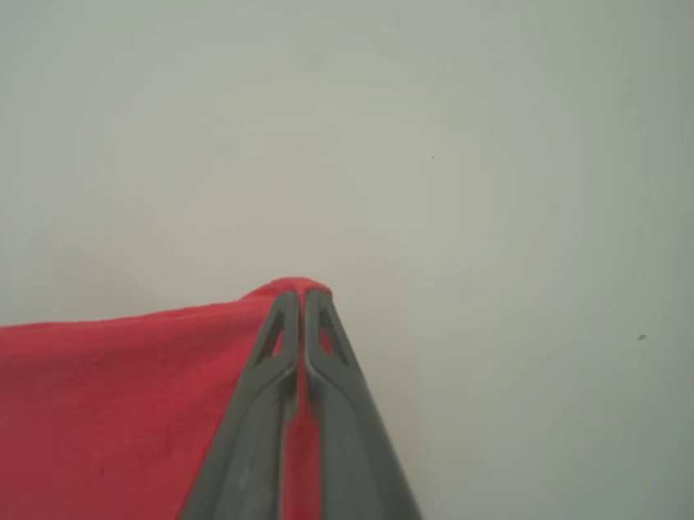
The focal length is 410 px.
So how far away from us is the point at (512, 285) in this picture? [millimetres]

361

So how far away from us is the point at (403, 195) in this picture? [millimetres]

360

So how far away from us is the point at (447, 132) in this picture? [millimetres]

364

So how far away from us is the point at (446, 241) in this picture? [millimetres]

359

